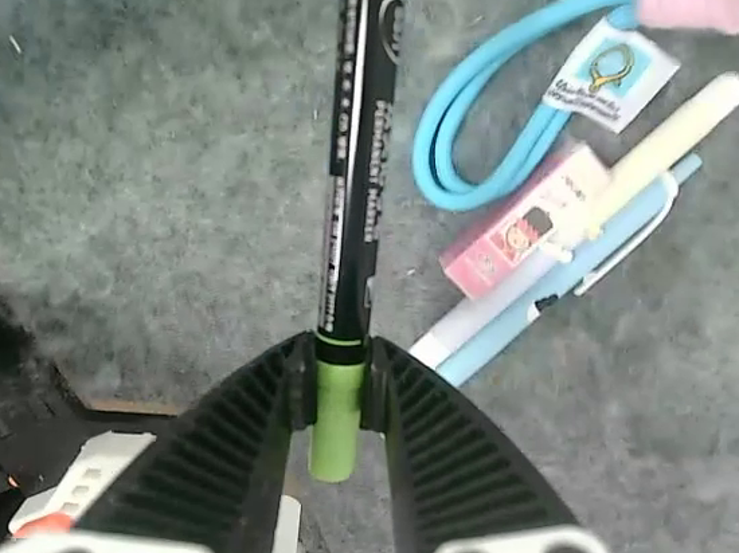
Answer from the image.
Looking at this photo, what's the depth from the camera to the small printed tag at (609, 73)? 18.5 centimeters
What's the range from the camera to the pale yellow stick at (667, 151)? 19.4 centimeters
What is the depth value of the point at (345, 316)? 12.6 centimeters
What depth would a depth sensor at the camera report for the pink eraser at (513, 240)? 19.3 centimeters
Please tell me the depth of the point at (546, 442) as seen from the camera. 23.6 centimeters
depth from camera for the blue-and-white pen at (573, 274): 20.7 centimeters
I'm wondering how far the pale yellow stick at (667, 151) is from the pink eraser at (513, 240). 5.8 centimeters
